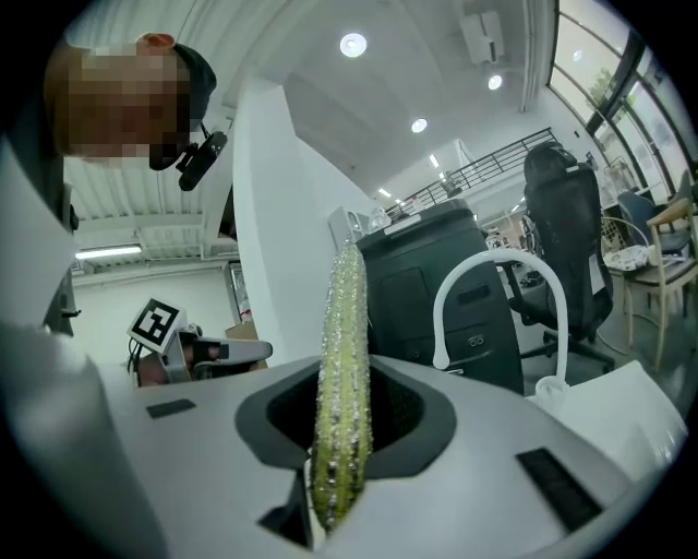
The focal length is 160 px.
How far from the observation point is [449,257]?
0.513 m

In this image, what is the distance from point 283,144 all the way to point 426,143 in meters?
5.852

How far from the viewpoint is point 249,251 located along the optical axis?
0.444 meters

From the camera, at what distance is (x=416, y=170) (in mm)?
4961

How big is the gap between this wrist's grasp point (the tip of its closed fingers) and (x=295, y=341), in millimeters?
325

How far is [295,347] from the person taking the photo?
0.376m

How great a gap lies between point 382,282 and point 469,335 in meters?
0.375

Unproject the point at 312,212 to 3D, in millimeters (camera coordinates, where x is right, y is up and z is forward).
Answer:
(-136, 229, 572)

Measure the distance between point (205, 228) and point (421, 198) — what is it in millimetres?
6075

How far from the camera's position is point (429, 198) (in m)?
4.988

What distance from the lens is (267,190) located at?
450 mm

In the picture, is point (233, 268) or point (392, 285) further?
point (233, 268)

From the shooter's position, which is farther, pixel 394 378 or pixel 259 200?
pixel 259 200

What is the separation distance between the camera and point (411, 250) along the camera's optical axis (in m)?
0.572

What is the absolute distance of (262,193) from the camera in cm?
43.2

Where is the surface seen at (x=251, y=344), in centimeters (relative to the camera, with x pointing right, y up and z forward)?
(-13.7, -9.7, 19.9)

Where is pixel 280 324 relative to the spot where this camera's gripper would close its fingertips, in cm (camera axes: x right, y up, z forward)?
(-15.9, -6.8, 26.5)

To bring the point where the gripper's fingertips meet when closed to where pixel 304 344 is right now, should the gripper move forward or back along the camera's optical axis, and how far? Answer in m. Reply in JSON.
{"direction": "forward", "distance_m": 0.291}

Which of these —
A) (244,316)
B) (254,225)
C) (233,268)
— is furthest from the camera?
(233,268)

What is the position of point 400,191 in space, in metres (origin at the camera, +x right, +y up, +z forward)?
(1.825, 2.966, 5.341)

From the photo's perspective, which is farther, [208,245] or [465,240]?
[208,245]

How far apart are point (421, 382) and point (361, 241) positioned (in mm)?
568

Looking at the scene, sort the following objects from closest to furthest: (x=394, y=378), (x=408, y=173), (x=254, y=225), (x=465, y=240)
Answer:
(x=394, y=378), (x=254, y=225), (x=465, y=240), (x=408, y=173)

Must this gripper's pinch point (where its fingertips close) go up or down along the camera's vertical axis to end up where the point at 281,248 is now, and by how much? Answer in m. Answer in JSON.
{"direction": "up", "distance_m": 0.127}

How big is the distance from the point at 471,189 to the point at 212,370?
6.157 metres

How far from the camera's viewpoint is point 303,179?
1.944 feet

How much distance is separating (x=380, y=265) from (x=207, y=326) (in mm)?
3732
